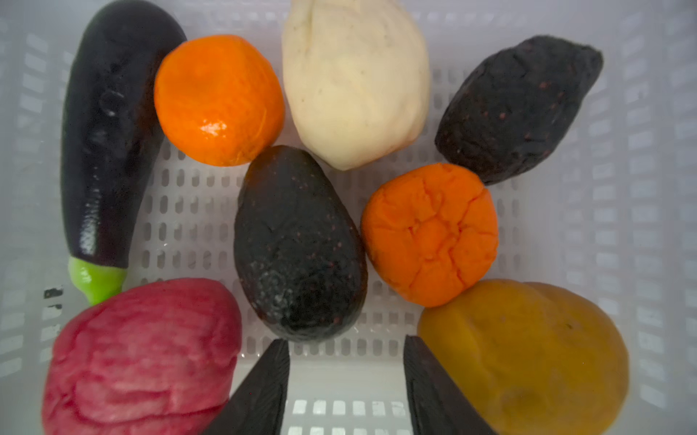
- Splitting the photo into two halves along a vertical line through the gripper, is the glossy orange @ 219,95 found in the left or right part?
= left
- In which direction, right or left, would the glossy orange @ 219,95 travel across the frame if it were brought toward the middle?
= right
